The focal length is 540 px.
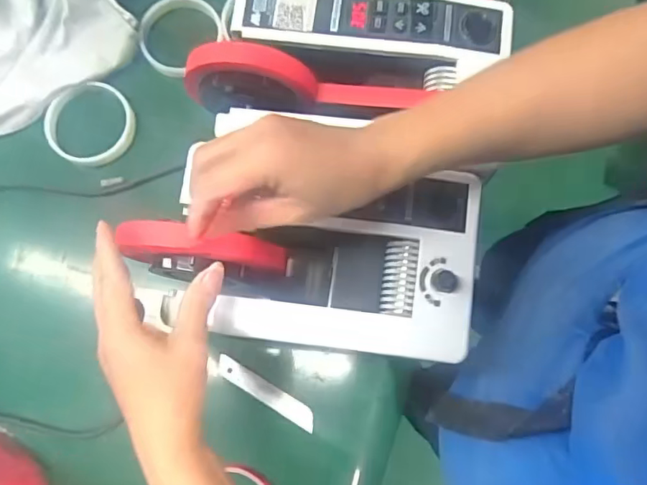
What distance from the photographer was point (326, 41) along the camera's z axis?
40.1cm

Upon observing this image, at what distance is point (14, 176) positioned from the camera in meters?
0.526

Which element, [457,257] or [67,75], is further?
[67,75]

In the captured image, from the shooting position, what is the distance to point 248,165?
0.931ft

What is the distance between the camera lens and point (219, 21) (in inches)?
21.70

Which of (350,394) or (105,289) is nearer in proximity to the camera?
(105,289)

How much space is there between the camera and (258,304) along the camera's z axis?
1.200 ft

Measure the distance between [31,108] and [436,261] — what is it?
0.412 metres

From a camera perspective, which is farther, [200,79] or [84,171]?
[84,171]

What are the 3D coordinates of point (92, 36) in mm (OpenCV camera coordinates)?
(-231, -207, 542)

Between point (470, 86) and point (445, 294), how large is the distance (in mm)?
137

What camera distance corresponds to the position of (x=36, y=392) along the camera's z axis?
490 mm

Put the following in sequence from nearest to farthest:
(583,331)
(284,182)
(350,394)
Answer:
(284,182), (583,331), (350,394)

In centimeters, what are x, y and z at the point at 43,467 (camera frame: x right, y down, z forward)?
(-24.9, 20.0, 48.1)

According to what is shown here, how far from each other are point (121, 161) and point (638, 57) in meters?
0.438

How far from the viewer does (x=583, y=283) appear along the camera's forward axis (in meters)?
0.385

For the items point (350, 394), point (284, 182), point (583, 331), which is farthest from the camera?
point (350, 394)

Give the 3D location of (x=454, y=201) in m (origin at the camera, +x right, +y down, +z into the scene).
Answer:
(0.089, -0.027, 0.367)

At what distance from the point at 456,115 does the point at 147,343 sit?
21.1cm

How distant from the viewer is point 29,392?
49.0 cm

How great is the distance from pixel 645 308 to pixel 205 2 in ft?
1.605

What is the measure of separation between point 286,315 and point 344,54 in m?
0.199

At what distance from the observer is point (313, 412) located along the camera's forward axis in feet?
1.629
